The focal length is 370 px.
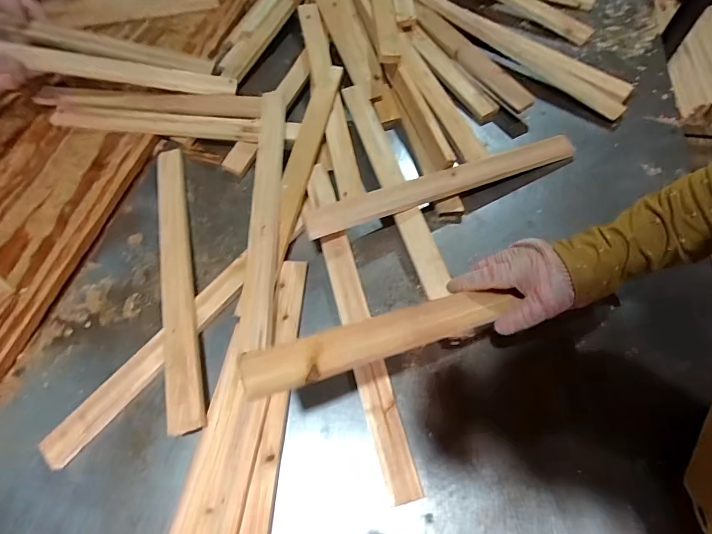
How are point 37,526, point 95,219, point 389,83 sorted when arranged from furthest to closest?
1. point 389,83
2. point 95,219
3. point 37,526

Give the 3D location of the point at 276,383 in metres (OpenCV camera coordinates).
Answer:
(-0.069, 0.101, 0.322)

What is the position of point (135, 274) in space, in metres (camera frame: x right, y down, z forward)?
(-0.342, 0.012, 0.574)

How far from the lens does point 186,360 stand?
475mm

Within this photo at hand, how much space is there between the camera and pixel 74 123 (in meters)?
0.724

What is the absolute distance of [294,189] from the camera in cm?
60.3

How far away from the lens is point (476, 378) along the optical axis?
1.556 ft

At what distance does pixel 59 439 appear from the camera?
44.7cm

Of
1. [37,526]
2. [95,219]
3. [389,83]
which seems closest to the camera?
[37,526]

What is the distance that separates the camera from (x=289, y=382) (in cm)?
32.6

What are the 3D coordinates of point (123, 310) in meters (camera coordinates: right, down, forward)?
(-0.343, 0.064, 0.546)

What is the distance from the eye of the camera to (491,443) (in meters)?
0.440

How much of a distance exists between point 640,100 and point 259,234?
0.719 metres

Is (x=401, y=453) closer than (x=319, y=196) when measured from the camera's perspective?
Yes

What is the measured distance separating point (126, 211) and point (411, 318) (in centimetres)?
53.3

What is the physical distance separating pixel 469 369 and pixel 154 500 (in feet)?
1.334

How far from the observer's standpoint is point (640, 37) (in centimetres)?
75.8

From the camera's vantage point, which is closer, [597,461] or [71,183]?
[597,461]

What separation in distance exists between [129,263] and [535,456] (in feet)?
2.065

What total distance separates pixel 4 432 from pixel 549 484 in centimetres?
66.5

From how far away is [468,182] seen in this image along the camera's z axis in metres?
0.576

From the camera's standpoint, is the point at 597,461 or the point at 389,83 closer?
the point at 597,461

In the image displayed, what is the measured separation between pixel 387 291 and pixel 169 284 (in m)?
0.314
